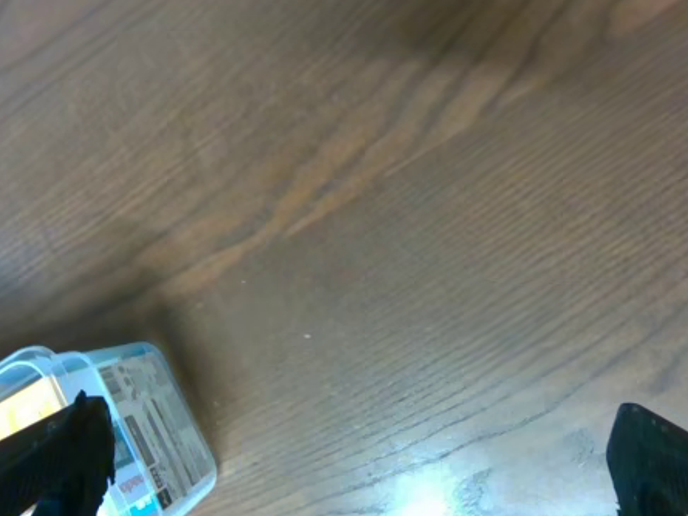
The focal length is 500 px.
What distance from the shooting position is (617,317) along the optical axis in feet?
0.878

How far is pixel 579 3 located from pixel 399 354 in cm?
22.4

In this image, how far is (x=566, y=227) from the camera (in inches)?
10.81

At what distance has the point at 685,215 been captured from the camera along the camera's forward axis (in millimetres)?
257

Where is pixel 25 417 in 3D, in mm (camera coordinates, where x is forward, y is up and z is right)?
(274, -86, -171)

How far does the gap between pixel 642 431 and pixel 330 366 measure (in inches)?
9.59

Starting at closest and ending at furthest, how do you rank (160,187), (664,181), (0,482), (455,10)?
1. (0,482)
2. (664,181)
3. (455,10)
4. (160,187)

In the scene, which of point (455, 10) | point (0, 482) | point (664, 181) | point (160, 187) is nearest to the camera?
point (0, 482)

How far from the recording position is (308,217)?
31.9 cm

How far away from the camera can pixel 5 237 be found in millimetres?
392

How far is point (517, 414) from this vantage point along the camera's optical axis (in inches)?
11.19

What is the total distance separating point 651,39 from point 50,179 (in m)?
0.405

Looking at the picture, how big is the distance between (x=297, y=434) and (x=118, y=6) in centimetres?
32.1

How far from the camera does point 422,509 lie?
0.987ft

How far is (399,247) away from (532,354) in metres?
0.098

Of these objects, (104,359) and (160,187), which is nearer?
(104,359)

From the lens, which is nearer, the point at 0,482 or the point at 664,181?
the point at 0,482

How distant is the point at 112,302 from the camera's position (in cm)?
36.4

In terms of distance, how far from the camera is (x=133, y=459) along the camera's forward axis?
0.917ft

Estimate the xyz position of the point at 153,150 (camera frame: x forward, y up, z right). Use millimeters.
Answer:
(352, 75, -131)

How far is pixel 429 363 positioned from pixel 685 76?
8.24 inches

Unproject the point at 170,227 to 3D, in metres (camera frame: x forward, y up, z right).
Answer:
(0.349, 0.021, -0.119)

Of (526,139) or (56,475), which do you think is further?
(526,139)
